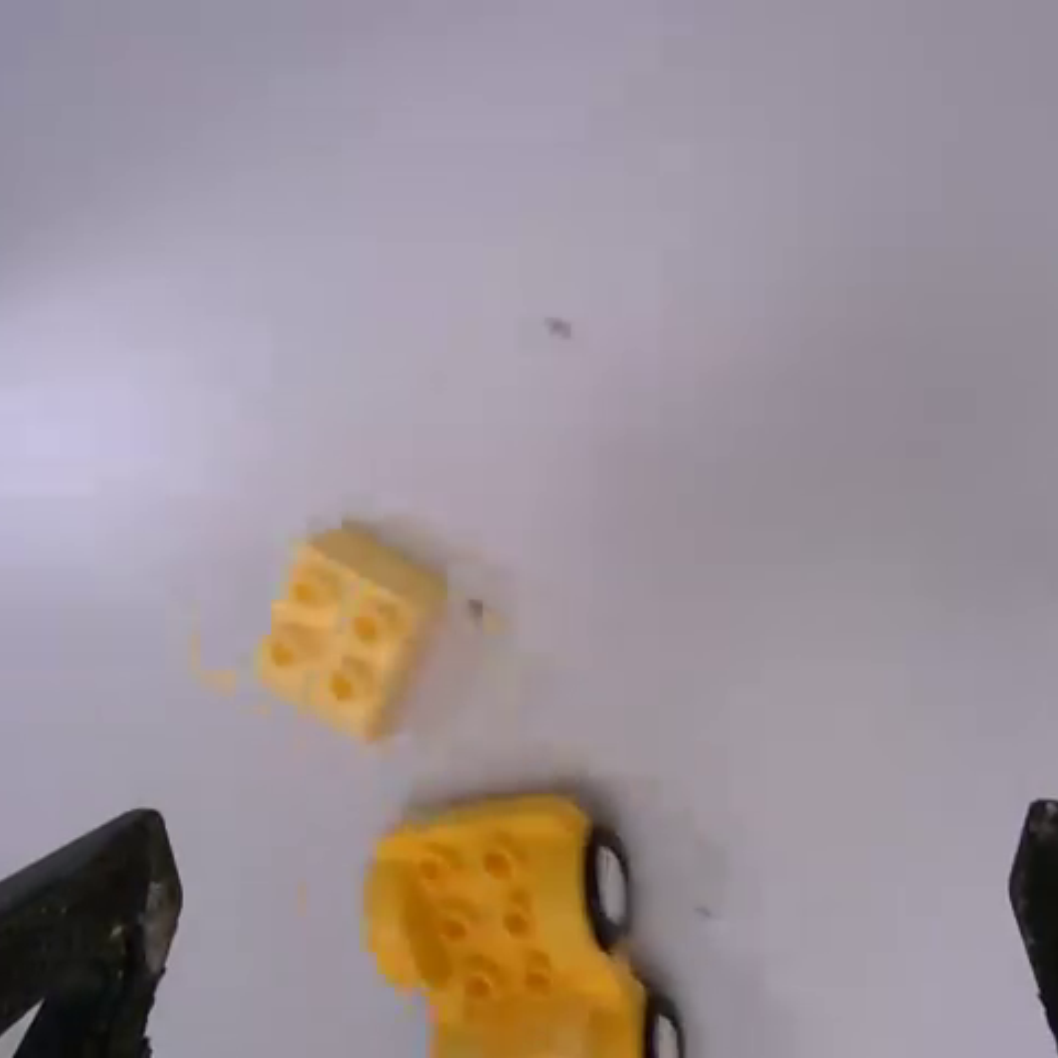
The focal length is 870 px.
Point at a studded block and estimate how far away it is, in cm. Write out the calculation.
Location: (349, 631)
Edges: (309, 706), (391, 543)
Apparent size = √((391 - 309)² + (706 - 543)²) = 182 px
Actual size ≈ 4.2 cm
Depth = focal length · actual size / apparent size = 870 · 4.2 / 182 = 20.1 cm
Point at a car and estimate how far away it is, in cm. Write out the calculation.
Location: (508, 926)
Edges: (362, 924), (594, 924)
Apparent size = 594 - 362 = 232 px
Actual size ≈ 5.4 cm
Depth = focal length · actual size / apparent size = 870 · 5.4 / 232 = 20.2 cm
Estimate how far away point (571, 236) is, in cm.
17.9
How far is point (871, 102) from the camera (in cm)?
16.1
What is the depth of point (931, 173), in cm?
16.2
